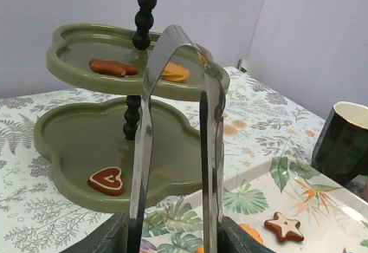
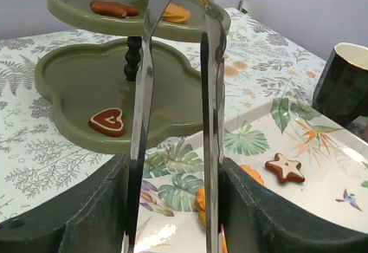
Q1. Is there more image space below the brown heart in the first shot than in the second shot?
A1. no

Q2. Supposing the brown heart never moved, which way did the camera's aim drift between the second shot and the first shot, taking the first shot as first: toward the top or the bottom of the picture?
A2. the bottom

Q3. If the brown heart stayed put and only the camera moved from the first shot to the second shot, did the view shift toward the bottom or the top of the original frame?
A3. the bottom

